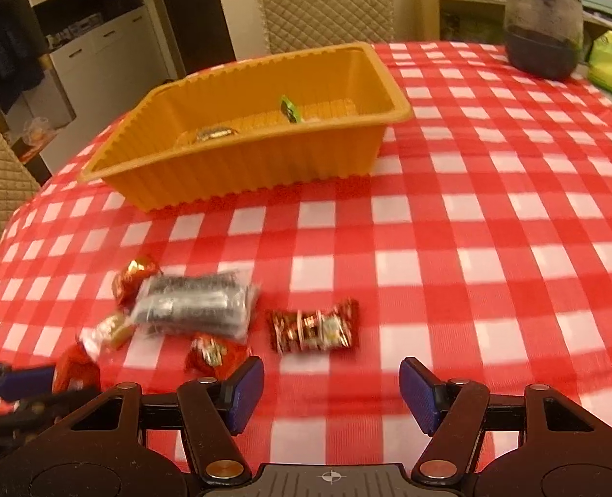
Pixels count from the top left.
1. Tell me how far it is between the spot at pixel (390, 301) and the spot at pixel (357, 195).
(A) 6.8 in (B) 4.0 in
B
2. Of the two, the spot at pixel (357, 195) and the spot at pixel (171, 6), which one is farther back?
(A) the spot at pixel (171, 6) (B) the spot at pixel (357, 195)
A
3. Please give distance of the spot at pixel (171, 6) from the spot at pixel (62, 202).
(A) 124.0 in (B) 64.1 in
A
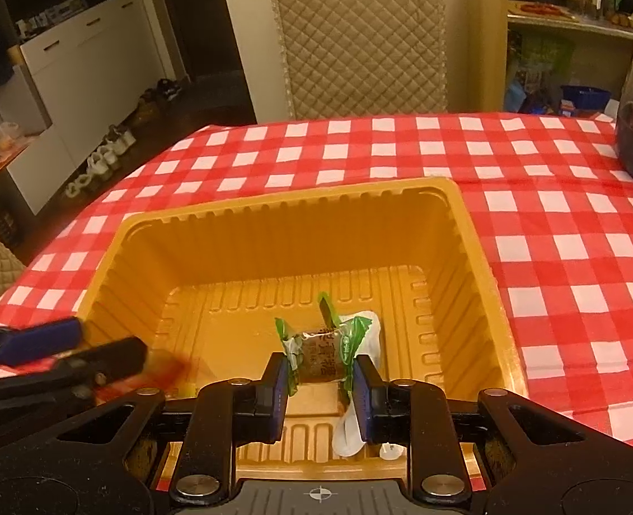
4. Tell me how far it is between the spot at pixel (281, 283) and the spot at pixel (489, 102).
(A) 65.0 in (B) 34.4 in
B
5. Of the two, the spot at pixel (293, 67) and the spot at pixel (76, 110), which one is farther back?
(A) the spot at pixel (293, 67) (B) the spot at pixel (76, 110)
B
6. Please give distance of the spot at pixel (293, 67) from the spot at pixel (76, 110).
(A) 65.9 in (B) 158.6 in (C) 246.0 in (D) 102.2 in
A
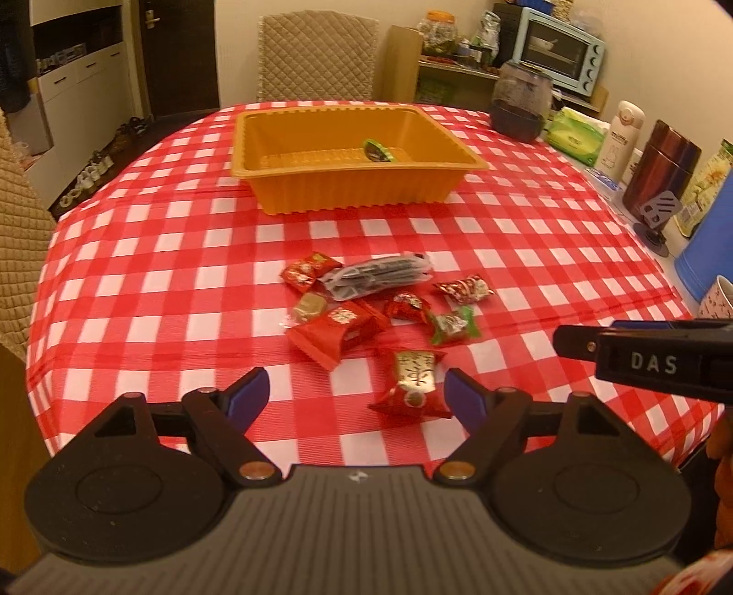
7. Tell me how far it is between the spot at pixel (335, 372) and the spot at pixel (127, 93).
(A) 186.2 in (B) 129.1 in
B
8. Of the two, the spot at pixel (335, 372) and the spot at pixel (341, 149), which one is farther back?
(A) the spot at pixel (335, 372) (B) the spot at pixel (341, 149)
B
9. Please give distance of the spot at pixel (480, 19) from the spot at pixel (547, 340).
(A) 123.8 in (B) 60.8 in
B
